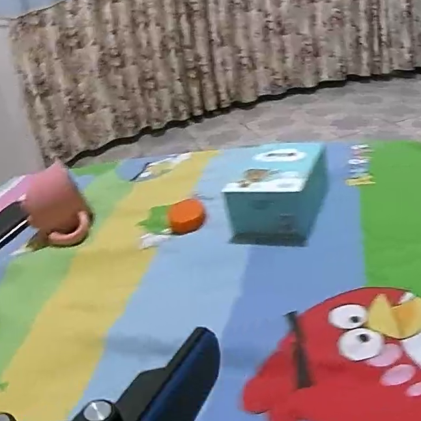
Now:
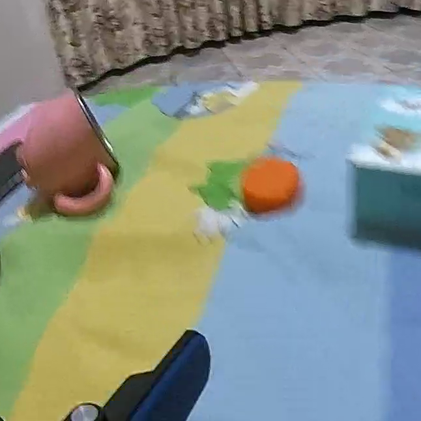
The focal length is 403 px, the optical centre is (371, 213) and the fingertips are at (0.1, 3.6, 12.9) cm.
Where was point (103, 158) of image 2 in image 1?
[82, 207]
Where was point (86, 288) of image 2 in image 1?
[69, 282]
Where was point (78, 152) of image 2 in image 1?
[66, 203]
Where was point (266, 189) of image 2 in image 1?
[184, 218]
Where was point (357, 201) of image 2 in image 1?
[230, 217]
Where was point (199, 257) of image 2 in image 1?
[139, 259]
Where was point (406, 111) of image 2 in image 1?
[267, 159]
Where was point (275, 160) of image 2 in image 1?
[192, 201]
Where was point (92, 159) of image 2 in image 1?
[75, 208]
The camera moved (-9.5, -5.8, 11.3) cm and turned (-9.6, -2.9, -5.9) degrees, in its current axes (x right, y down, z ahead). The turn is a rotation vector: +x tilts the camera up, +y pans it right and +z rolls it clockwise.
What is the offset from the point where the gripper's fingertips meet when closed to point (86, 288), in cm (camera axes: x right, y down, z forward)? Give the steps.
Same point in image 1: (69, 282)
Lens distortion: significant, but it mostly cancels in the depth
With the camera's turn undone = (69, 282) rotated by (9.6, 2.9, 5.9) degrees = (100, 184)
Disparity in y = 184 - 288 = -104 px
Pixels from centre = 184 - 213 = -29 px
Depth = (focal length × move down - pixels from centre × move ahead) / disparity = (403 × (-5.8) - (-29) × 11.3) / (-104) = (-2337.4 - (-327.7)) / (-104) = -2009.7 / (-104) = 19.3 cm
Right of the camera ≈ -17.0 cm
Down from the camera ≈ 4.5 cm
From the fingertips = (right, down, depth) - fingertips = (-17.0, 4.5, 19.3) - (0.1, 3.6, 12.9) = (-17.1, 0.9, 6.4) cm
Between the fingers? no
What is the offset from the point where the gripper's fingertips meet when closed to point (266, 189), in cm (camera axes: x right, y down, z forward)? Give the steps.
Same point in image 1: (184, 218)
Lens distortion: too large to triangulate
Depth by eye ≈ 24.3 cm
Right of the camera ≈ -6.5 cm
Down from the camera ≈ -1.5 cm
From the fingertips = (right, down, depth) - fingertips = (-6.5, -1.5, 24.3) - (0.1, 3.6, 12.9) = (-6.6, -5.1, 11.4) cm
Between the fingers? no
